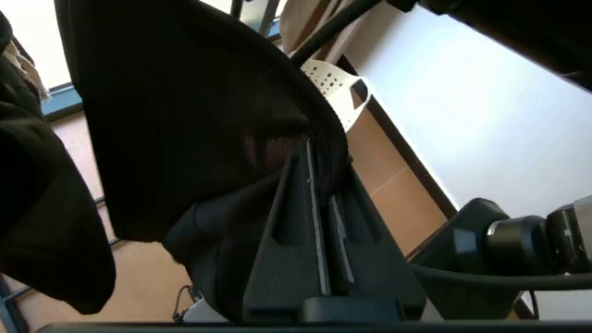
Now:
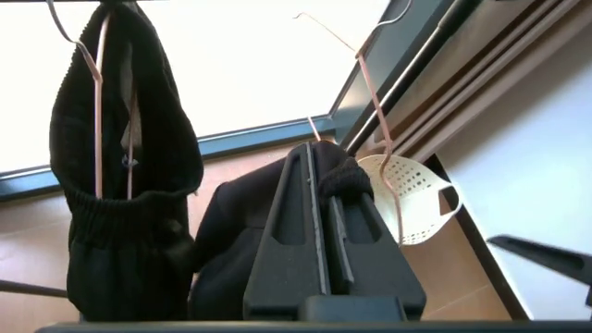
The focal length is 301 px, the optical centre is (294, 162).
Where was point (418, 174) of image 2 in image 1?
[329, 75]
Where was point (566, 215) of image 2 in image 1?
[457, 84]
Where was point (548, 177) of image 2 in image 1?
[440, 51]
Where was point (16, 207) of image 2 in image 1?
out of view
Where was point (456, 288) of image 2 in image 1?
[380, 176]
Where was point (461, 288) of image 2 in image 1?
[384, 175]
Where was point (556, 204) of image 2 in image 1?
[448, 77]
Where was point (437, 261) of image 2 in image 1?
[360, 156]
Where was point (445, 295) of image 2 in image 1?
[371, 184]
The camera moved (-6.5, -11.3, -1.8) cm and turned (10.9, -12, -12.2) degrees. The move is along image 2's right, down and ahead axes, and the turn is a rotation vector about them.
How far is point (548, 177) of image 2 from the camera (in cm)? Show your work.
Match in image 1: (440, 51)
Lens distortion: small
Without the rotation = (440, 51) rotated by (-10.9, 12, 12.2) degrees = (536, 144)
Shift in y = 144 - 177 = -33 px
Pixels from centre = 144 - 162 = -18 px
Depth = (focal length * move down - pixels from centre * move ahead) / shift = (301 * (-11.3) - (-18) * (-1.8)) / (-33) = (-3401.3 - 32.4) / (-33) = -3433.7 / (-33) = 104.1 cm
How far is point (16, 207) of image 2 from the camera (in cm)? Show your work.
Match in image 1: out of view, so can't triangulate
Estimated depth: about 115.3 cm
